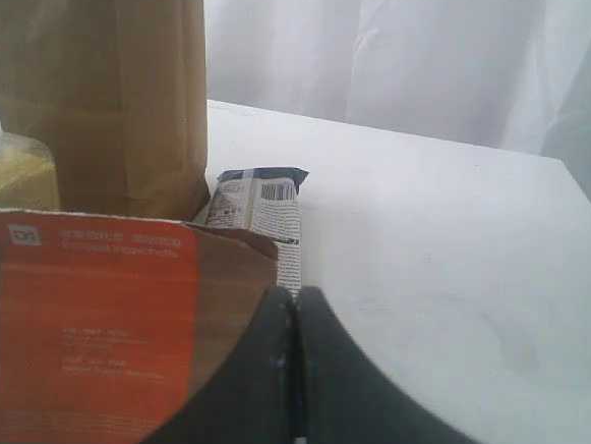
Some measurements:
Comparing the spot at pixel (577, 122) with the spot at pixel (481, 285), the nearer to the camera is the spot at pixel (481, 285).
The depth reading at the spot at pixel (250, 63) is 799 mm.
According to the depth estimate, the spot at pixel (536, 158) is 739 mm from the camera.
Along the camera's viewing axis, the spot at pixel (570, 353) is 398 mm out.
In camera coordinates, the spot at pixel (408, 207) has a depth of 558 mm.
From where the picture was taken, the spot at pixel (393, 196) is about 574 mm away.
